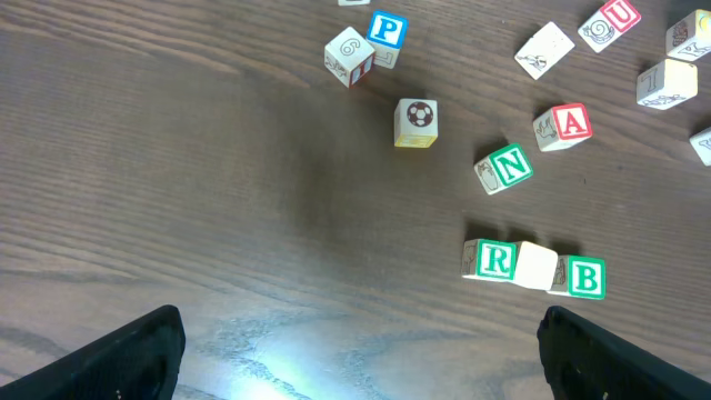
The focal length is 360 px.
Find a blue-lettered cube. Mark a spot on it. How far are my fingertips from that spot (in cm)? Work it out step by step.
Where the fingertips would meet: pixel (354, 328), depth ~ 9.5 cm
Blue-lettered cube: pixel (389, 26), depth ~ 29.6 cm
Ahead = object depth - fingertip depth = 29.6 - 9.5 = 20.1 cm
Right of the fingertips ~ 2.7 cm
Down from the fingertips ~ -17.7 cm
Straight-line distance = sqrt(ahead**2 + right**2 + down**2) = sqrt(20.1**2 + 2.7**2 + (-17.7)**2) = 26.9 cm
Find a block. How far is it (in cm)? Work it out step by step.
Position in the image: (547, 48)
Edge pixels: (532, 38), (554, 63)
Size in the image = sqrt((554 - 532)**2 + (63 - 38)**2) = 33 px
Physical size ~ 2.9 cm
Distance from the camera = focal length * physical size / size in the image = 360 * 2.9 / 33 = 31.6 cm
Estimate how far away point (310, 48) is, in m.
0.320
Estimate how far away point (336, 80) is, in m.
0.316
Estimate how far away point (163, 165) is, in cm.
29.0
